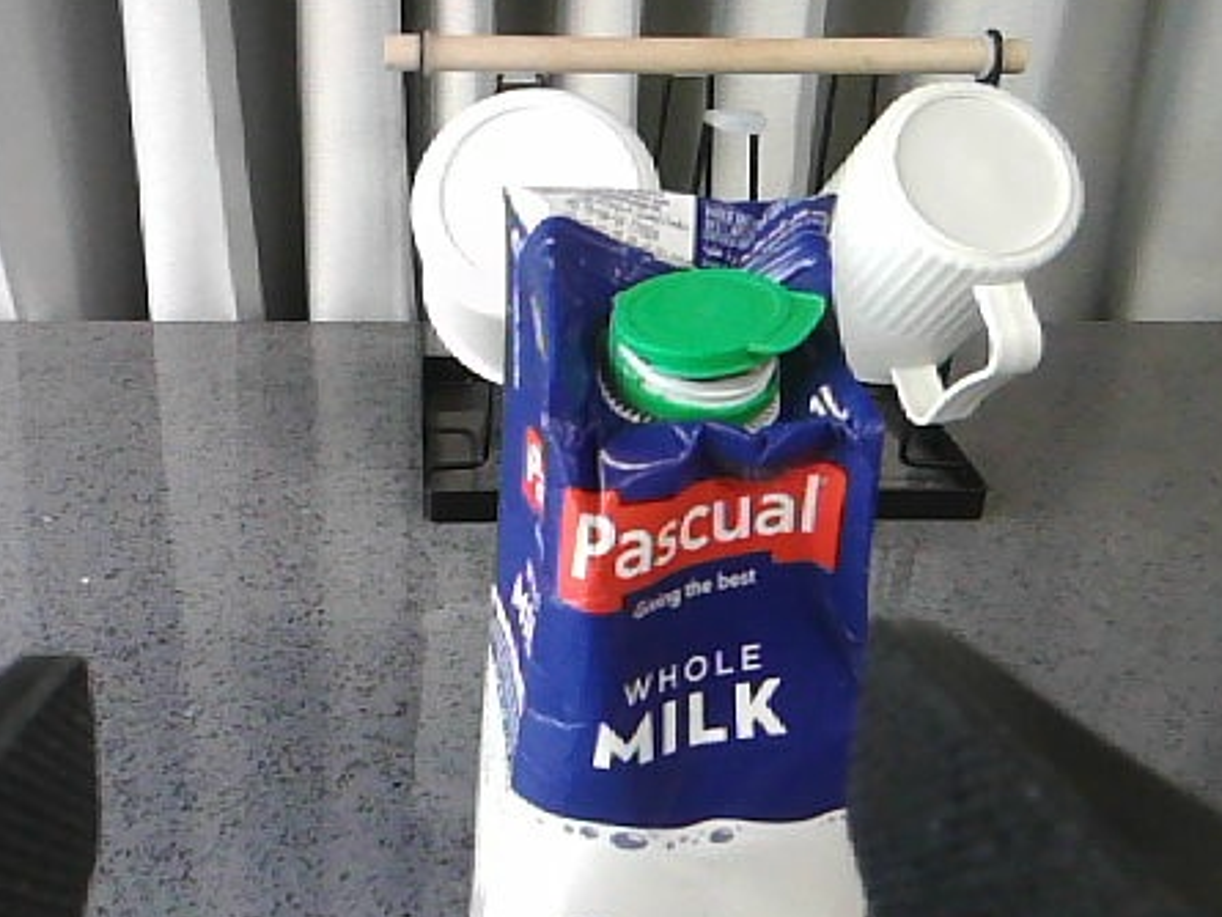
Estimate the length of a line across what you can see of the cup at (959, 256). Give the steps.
True size ≈ 11.7 cm
Opposite edges: (947, 83), (970, 411)
Size in the image = sqrt((970 - 947)^2 + (411 - 83)^2) = 329 px
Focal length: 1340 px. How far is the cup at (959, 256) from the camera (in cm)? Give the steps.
Depth = focal length * true size / size in the image = 1340 * 11.7 / 329 = 47.7 cm
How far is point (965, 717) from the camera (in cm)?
9.1
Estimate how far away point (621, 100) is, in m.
0.596
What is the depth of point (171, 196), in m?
0.671
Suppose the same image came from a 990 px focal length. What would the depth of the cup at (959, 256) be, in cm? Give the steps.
Depth = focal length * true size / size in the image = 990 * 11.7 / 329 = 35.2 cm
